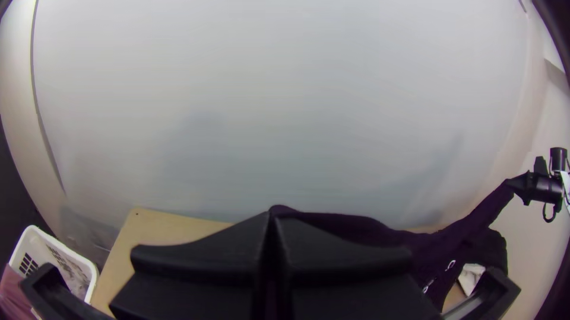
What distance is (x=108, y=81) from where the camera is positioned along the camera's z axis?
12.17 inches

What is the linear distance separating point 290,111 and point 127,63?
13.76 inches

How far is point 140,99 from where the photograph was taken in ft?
1.129

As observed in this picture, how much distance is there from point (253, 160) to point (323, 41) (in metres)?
0.282

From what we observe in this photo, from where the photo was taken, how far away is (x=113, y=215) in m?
0.515

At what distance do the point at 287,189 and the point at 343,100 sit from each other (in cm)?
24.5

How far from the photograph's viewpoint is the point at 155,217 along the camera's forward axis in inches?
18.83

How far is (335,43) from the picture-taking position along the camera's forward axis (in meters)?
0.309

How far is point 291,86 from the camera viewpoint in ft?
1.164

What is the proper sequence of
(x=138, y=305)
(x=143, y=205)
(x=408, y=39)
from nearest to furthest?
(x=138, y=305) < (x=408, y=39) < (x=143, y=205)

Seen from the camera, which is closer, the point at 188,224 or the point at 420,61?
the point at 420,61

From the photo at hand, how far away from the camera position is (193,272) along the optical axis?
0.038 metres

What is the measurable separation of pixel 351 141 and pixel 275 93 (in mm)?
197

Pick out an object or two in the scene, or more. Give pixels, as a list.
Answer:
- white laundry basket [83,261]

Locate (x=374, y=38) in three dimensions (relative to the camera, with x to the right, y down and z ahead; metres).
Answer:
(0.197, -0.238, 0.299)

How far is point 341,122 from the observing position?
0.399m

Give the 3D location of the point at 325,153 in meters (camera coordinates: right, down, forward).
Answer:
(0.121, -0.024, 0.440)

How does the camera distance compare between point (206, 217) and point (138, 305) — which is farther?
point (206, 217)
